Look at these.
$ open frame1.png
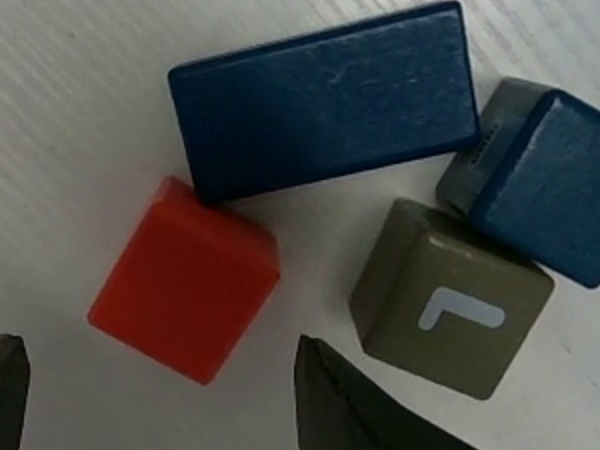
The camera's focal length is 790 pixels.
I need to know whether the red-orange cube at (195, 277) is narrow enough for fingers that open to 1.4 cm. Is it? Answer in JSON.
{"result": false}
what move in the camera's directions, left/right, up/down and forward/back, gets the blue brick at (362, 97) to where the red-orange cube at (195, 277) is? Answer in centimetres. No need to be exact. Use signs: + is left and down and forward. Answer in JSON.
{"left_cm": 3, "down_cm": 4, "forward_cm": 0}
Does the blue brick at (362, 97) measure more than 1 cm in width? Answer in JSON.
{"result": true}
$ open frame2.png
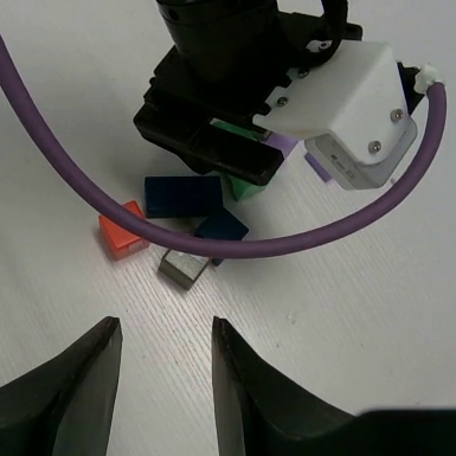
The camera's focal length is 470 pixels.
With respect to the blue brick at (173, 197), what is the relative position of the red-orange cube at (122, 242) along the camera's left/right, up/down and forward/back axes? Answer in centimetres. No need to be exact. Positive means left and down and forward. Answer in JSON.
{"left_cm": 4, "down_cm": 4, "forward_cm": -3}
